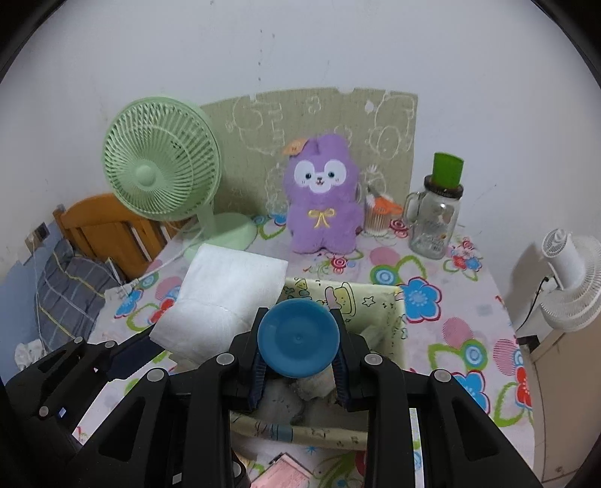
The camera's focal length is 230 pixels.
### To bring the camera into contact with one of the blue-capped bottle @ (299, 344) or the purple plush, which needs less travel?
the blue-capped bottle

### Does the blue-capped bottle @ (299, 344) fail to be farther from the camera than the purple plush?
yes

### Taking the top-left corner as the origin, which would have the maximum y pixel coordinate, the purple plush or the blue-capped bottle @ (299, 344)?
the blue-capped bottle

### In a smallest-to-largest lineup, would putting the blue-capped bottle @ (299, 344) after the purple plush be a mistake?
yes

